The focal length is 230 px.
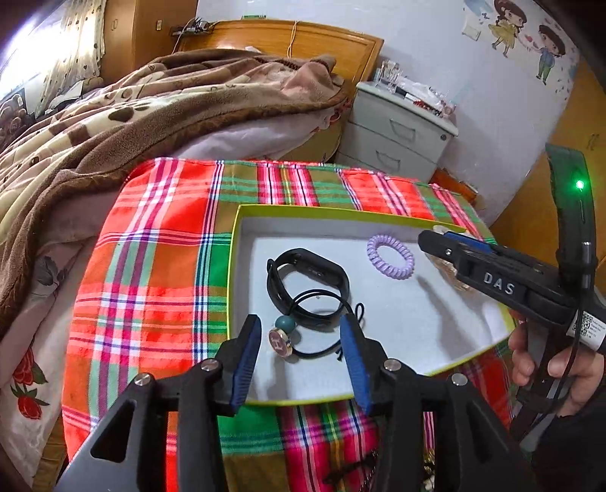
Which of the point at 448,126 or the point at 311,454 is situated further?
the point at 448,126

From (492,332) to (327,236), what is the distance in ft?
0.735

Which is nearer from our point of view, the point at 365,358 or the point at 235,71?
the point at 365,358

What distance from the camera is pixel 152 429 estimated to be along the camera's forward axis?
0.047 metres

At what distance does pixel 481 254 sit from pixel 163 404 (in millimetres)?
174

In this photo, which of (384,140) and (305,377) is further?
(384,140)

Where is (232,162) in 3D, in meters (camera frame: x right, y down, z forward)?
(-0.084, -0.124, 0.267)

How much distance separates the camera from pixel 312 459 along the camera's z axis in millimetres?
108

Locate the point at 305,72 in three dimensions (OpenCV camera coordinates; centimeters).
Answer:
(2.1, -63.6, 60.1)

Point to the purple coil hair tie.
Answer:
(390,262)

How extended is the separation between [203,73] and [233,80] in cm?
13.5

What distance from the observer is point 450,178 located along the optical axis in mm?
899

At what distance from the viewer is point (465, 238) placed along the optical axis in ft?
0.553

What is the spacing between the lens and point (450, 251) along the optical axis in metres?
0.148

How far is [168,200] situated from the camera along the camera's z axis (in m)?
0.208

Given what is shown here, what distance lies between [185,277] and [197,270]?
0.040 feet

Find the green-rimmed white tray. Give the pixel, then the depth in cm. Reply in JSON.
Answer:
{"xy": [378, 218], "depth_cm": 21.8}

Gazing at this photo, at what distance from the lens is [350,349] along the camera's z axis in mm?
97

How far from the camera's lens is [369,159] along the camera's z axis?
817mm
